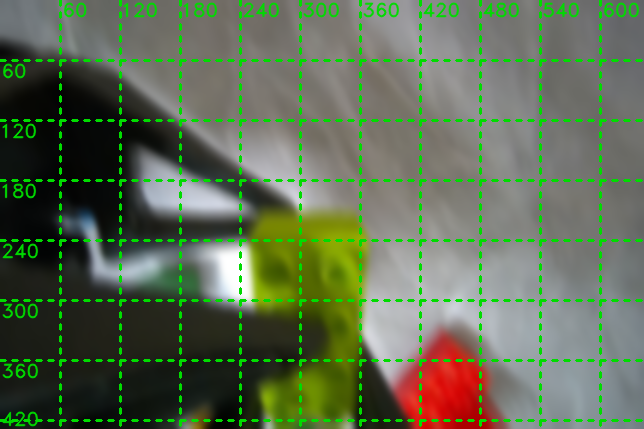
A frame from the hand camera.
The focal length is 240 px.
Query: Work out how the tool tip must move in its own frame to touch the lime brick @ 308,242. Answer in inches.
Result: 0.0 in left / 2.0 in up / 0.3 in back
